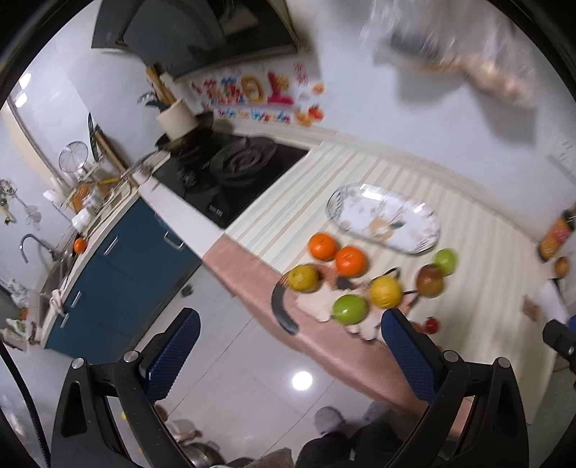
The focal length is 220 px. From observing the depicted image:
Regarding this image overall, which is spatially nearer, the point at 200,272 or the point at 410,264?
the point at 410,264

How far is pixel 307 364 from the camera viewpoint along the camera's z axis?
1.037 m

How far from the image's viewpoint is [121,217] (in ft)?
3.009

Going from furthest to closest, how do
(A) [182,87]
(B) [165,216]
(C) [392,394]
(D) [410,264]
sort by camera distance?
(A) [182,87], (B) [165,216], (D) [410,264], (C) [392,394]

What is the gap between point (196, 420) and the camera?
94.5 centimetres

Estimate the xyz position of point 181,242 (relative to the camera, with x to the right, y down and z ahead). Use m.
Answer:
(-0.385, -0.007, 0.723)

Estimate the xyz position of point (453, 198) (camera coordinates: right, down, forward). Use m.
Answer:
(0.455, -0.127, 0.481)

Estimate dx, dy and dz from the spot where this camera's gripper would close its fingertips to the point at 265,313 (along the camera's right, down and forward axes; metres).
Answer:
(-0.051, 0.111, 0.320)

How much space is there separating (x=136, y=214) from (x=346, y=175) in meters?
1.063

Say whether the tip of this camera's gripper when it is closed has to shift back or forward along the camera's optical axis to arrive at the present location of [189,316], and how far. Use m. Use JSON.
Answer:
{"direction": "back", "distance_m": 0.030}

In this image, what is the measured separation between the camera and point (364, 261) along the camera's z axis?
42.0cm

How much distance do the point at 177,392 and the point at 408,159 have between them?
5.563ft

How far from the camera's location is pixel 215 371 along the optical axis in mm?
1108

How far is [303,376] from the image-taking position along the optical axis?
3.301 feet

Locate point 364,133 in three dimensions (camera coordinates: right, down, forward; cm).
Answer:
(23.2, -34.2, 59.4)

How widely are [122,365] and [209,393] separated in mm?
1352

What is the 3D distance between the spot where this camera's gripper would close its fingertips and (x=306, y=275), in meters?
0.292

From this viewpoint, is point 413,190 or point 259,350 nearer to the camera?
point 413,190

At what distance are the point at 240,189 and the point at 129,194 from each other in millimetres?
756

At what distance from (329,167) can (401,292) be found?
1.429 feet

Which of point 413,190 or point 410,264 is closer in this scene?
point 410,264

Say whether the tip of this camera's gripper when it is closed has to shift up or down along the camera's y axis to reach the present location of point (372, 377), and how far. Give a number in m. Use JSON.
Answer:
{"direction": "down", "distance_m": 0.206}

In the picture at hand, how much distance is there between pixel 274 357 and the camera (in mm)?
1096

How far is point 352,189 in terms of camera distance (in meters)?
0.546

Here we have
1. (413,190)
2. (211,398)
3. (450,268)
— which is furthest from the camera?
(211,398)

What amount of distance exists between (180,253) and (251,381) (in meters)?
0.921

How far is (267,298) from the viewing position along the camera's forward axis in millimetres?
464
